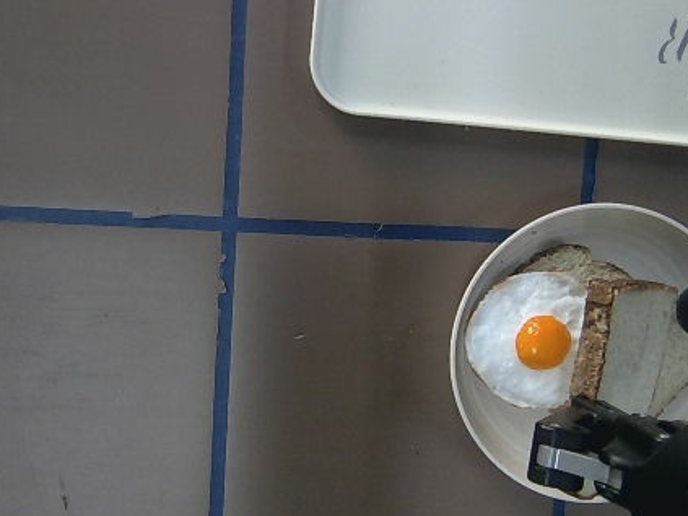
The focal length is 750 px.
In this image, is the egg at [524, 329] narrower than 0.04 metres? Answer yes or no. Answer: no
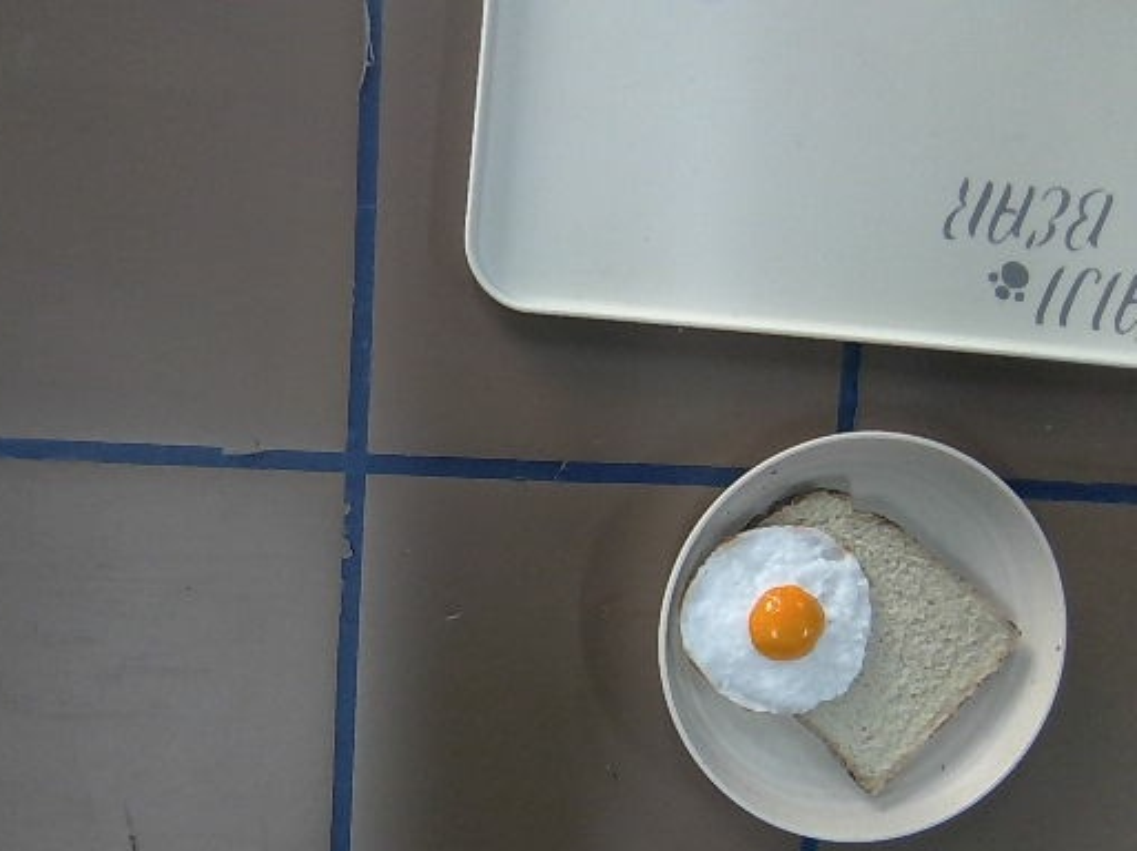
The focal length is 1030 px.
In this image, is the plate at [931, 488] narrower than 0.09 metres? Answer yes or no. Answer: no
